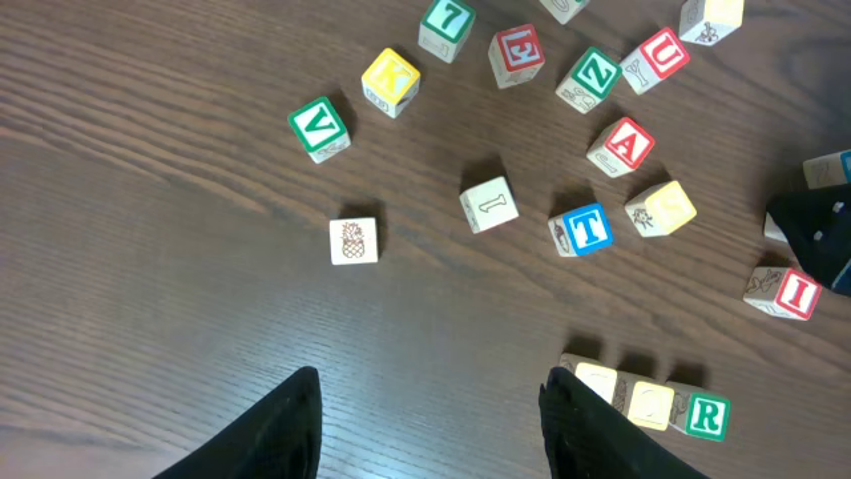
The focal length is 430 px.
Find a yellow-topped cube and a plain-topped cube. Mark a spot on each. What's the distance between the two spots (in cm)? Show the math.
Yellow-topped cube: at (391, 77), depth ≈ 29.6 cm
Plain-topped cube: at (488, 205), depth ≈ 29.7 cm
Offset across the image ≈ 11.0 cm
Depth offset = 29.7 - 29.6 = 0.1 cm
Total distance = √(offset across the image² + depth offset²) = √(11.0² + 0.1²) = 11.0 cm
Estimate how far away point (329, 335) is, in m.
0.31
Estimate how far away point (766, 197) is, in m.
0.35
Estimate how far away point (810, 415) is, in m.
0.34
